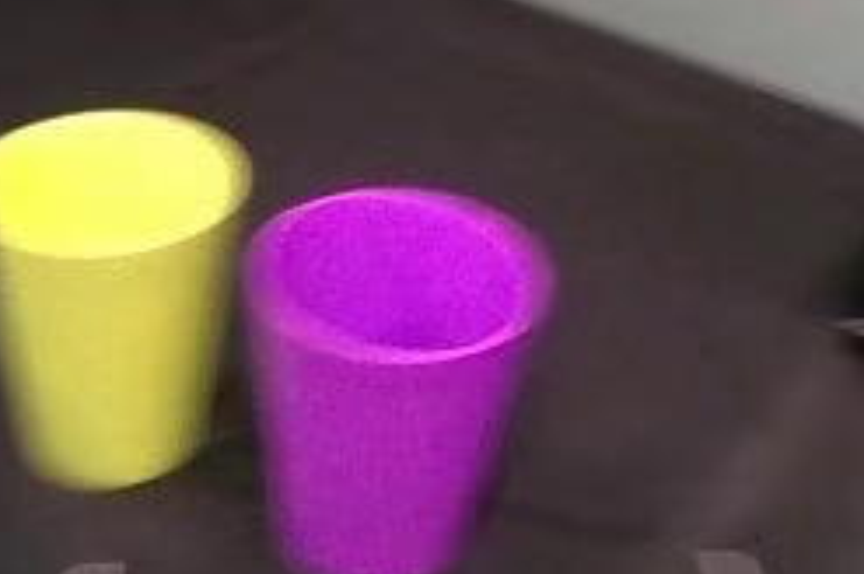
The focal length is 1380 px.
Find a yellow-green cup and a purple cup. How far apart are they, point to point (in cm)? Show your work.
Yellow-green cup: at (103, 211), depth ~ 36.4 cm
Purple cup: at (397, 299), depth ~ 34.6 cm
Difference across the image ~ 7.9 cm
Depth difference = 36.4 - 34.6 = 1.8 cm
Distance = sqrt(difference across the image**2 + depth difference**2) = sqrt(7.9**2 + 1.8**2) = 8.1 cm
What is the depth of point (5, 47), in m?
0.567
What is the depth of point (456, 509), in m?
0.323
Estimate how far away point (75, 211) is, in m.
0.361
